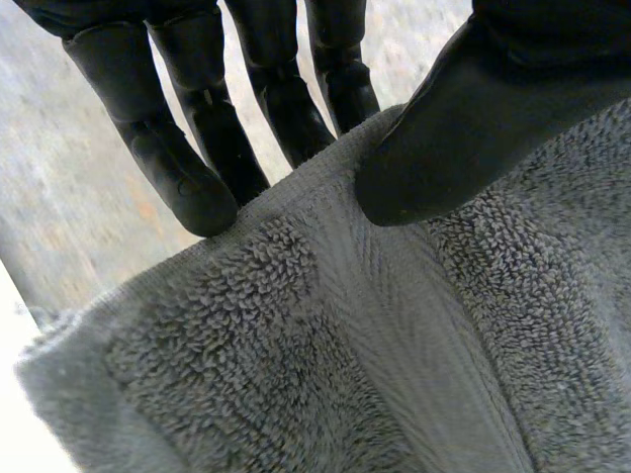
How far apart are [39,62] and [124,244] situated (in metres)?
0.322

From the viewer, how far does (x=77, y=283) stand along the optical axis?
606 millimetres

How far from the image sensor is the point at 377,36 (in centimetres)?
71.1

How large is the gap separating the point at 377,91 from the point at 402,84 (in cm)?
4.9

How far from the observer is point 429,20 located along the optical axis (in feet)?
2.383

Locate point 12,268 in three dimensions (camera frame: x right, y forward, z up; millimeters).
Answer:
(-457, 597, -48)

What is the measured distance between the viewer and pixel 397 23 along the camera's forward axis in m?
0.721

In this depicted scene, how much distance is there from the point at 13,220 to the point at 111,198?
14.8cm

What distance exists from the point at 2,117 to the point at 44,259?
0.766 feet

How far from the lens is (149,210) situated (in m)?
0.627

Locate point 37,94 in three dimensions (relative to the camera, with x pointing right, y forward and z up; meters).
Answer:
(-0.438, 0.625, 0.225)

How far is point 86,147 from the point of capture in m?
0.626

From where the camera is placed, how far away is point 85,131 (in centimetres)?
62.7

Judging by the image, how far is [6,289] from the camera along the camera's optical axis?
572 millimetres
